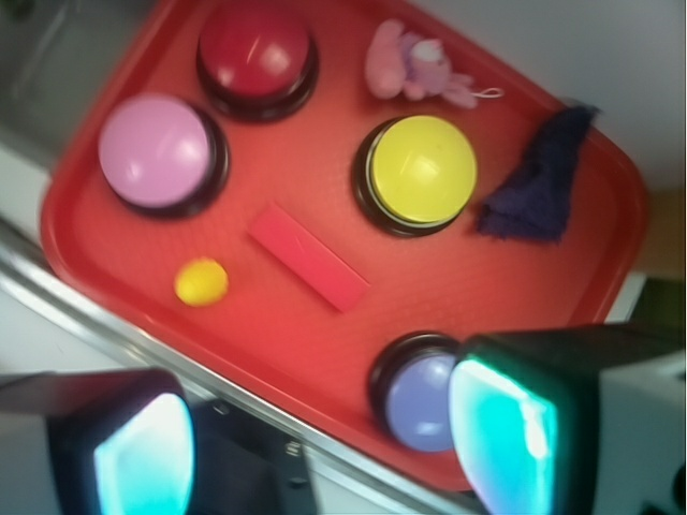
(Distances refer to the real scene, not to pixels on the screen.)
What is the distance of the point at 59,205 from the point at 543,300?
0.37 metres

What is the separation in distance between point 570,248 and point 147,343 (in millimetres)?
334

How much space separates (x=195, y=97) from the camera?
24.9 cm

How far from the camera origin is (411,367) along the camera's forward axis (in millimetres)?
243

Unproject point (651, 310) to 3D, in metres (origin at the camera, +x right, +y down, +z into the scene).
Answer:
(0.289, 0.043, 0.289)

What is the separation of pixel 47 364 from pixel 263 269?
6.81 inches

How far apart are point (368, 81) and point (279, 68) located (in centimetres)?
6.4

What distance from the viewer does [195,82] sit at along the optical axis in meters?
0.25

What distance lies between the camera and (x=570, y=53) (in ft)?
0.73

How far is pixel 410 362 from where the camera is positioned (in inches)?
9.63

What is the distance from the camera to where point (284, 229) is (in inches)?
9.45

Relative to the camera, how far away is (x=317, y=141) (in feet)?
0.84

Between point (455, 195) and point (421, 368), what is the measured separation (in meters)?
0.12

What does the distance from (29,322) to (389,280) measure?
0.26m

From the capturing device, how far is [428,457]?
0.27 meters

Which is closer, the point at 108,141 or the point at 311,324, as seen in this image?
the point at 108,141

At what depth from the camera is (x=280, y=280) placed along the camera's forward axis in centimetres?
25.8

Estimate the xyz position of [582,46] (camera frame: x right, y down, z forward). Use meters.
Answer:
(0.170, -0.144, 0.215)

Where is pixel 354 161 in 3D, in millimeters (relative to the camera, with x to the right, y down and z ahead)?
(21, -74, 260)
